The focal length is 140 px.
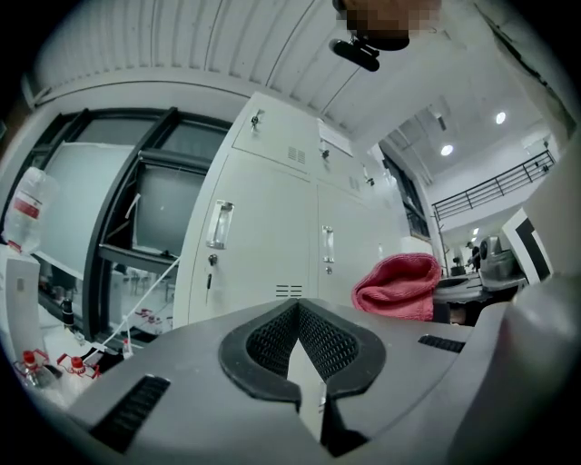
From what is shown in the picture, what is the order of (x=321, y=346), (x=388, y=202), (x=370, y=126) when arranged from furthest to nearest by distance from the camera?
(x=370, y=126)
(x=388, y=202)
(x=321, y=346)

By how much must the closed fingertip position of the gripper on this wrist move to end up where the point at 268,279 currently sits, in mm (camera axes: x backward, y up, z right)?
(-183, -52, -64)

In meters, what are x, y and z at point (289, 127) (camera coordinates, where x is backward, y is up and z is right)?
(-0.483, 0.425, -0.017)

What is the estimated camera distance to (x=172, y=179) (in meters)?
0.913

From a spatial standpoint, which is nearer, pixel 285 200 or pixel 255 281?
pixel 255 281

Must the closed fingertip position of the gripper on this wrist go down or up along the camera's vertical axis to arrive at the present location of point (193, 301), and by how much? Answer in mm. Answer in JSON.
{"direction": "down", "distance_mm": 79}

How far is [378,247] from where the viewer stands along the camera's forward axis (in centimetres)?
52.4

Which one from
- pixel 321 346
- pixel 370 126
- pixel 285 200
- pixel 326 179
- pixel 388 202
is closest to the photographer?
pixel 321 346

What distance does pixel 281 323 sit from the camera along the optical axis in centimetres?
8.2

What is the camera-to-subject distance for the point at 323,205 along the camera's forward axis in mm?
435

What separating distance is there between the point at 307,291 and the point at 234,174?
1.148ft

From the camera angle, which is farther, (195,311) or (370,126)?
(370,126)

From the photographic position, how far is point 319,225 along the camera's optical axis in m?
0.403

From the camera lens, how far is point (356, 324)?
6.7 centimetres

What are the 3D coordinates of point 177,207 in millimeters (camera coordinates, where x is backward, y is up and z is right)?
(-966, 208, -990)

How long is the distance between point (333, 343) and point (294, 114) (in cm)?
77.8

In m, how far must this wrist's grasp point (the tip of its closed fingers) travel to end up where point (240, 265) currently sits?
0.204

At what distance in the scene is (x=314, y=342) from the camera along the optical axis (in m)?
0.080

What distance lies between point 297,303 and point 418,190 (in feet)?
21.726

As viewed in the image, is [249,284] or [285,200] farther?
[285,200]

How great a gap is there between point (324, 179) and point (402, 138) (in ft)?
16.283

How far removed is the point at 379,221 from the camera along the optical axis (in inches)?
23.30

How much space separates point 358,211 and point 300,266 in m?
0.350

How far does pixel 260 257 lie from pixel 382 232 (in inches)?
22.16

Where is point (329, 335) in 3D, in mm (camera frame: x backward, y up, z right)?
(-71, -63, 22)

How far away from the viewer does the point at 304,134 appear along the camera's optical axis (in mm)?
513

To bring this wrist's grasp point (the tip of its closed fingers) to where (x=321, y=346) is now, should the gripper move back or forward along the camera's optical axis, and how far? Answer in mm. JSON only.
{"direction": "back", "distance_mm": 36}
